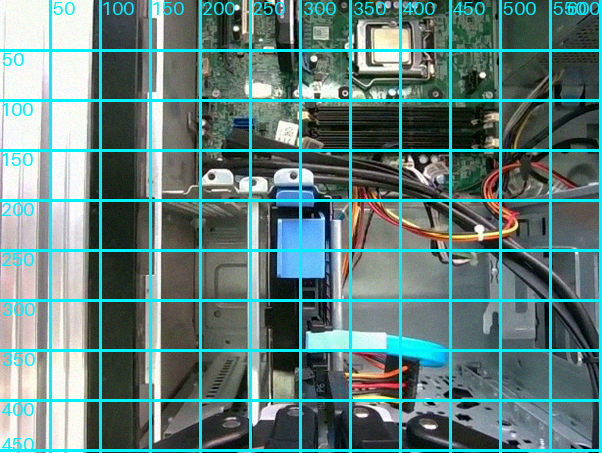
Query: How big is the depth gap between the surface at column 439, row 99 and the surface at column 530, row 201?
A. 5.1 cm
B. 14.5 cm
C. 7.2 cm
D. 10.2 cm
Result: A
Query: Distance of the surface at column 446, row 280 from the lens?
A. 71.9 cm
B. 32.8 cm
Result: B
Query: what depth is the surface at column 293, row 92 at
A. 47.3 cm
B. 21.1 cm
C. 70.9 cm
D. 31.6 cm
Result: D
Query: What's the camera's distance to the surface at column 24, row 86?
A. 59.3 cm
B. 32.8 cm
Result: B
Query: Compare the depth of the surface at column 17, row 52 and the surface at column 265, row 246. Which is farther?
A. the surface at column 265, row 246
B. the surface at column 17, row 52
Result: B
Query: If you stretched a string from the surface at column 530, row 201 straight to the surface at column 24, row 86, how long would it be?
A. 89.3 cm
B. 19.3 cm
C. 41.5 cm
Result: C
